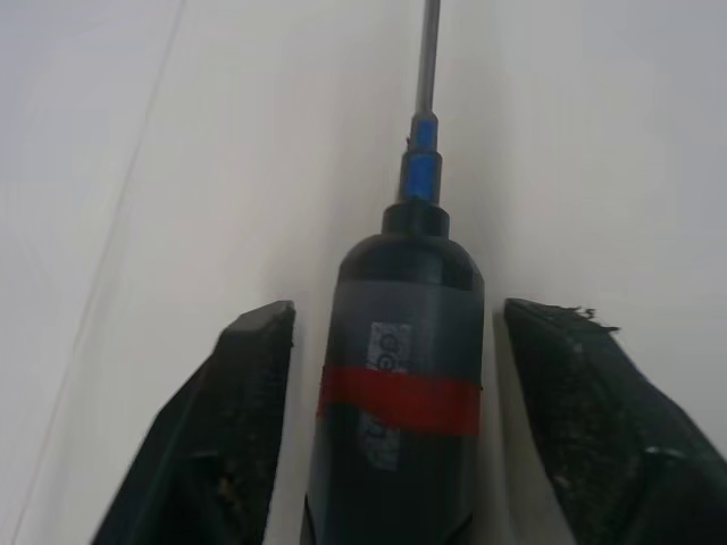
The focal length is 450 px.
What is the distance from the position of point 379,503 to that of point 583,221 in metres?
0.078

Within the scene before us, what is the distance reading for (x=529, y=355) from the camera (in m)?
0.091

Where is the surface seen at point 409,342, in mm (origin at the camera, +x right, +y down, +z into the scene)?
(9, 12, 83)

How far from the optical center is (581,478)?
0.069 meters

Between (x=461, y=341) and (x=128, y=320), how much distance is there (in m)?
0.101

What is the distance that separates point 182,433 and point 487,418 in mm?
66

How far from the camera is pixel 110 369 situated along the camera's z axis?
0.429 feet

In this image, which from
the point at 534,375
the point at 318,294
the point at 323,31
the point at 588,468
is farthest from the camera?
the point at 323,31

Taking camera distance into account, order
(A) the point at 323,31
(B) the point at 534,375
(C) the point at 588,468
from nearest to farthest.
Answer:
(C) the point at 588,468, (B) the point at 534,375, (A) the point at 323,31

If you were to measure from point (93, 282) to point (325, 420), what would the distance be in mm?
99

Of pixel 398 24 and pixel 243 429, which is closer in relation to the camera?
pixel 243 429

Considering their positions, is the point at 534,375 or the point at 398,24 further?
the point at 398,24

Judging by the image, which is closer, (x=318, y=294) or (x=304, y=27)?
(x=318, y=294)

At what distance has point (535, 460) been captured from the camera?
0.094 m

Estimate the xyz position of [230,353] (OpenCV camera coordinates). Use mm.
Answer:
(-24, 13, 80)

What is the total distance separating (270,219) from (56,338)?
0.079 m

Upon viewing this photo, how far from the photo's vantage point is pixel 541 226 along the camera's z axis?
10.8 cm

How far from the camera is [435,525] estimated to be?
0.250 ft

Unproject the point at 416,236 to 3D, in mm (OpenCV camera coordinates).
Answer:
(11, -9, 94)

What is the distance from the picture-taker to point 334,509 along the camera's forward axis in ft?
0.259

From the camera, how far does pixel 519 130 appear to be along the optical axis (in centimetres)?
11.7

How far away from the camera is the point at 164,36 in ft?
0.544

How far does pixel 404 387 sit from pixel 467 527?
0.095 ft
